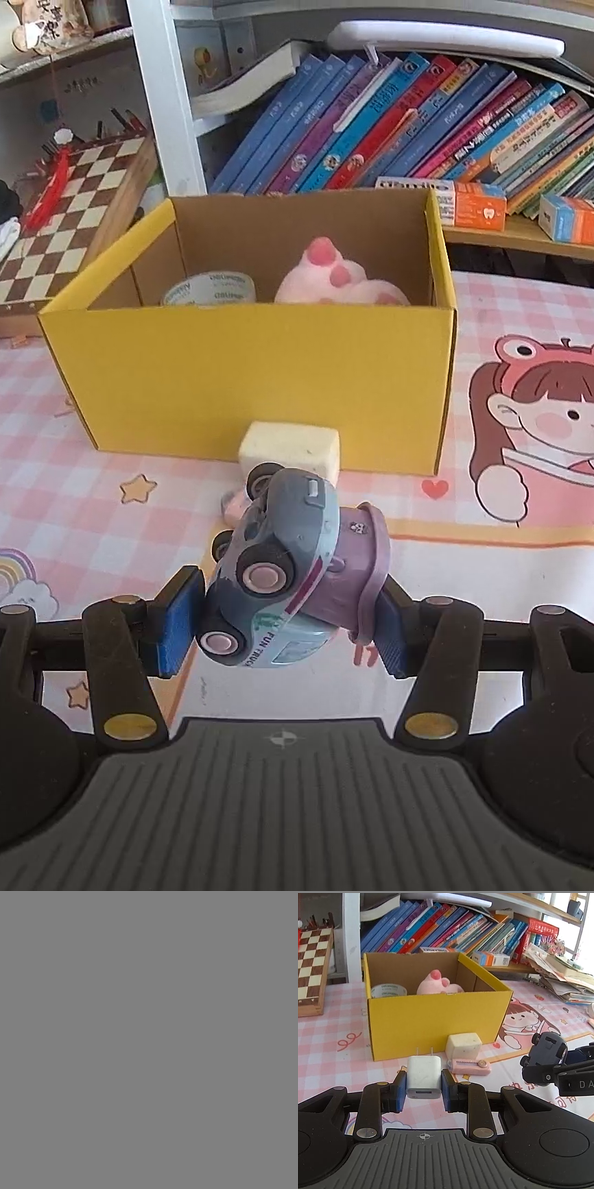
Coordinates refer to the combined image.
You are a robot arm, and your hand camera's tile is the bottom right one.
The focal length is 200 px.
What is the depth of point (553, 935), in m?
0.73
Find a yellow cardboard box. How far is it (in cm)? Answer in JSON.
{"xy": [436, 1018], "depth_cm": 30.0}
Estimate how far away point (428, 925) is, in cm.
58.3
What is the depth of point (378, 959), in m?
0.42
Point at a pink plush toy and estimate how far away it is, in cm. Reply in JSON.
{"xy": [438, 984], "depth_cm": 41.1}
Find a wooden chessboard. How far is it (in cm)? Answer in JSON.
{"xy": [300, 976], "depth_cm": 38.8}
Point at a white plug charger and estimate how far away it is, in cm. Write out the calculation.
Location: (424, 1077)
Endpoints: (423, 1099), (424, 1055)
Size in pixels = √((424 − 423)² + (1099 − 1055)²) = 44 px
Real size ≈ 3.3 cm
Depth = focal length × real size / size in pixels = 200 × 3.3 / 44 = 15.0 cm
